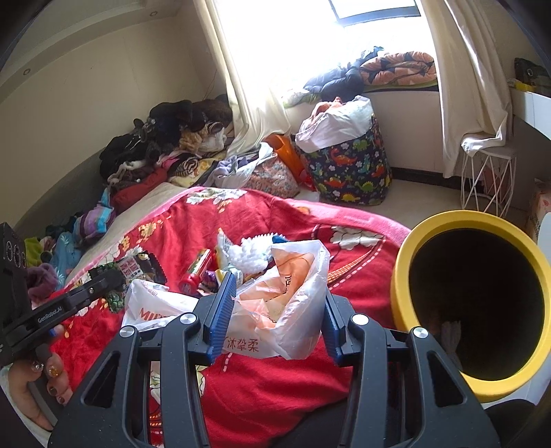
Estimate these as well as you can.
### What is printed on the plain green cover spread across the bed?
The cover on the bed is not plain green; it is mainly red with a floral pattern.

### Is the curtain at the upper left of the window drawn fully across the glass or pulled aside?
The curtain is pulled aside, leaving the window uncovered.

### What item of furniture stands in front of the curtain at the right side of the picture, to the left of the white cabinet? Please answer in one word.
Stool

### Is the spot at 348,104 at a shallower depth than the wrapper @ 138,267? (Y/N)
N

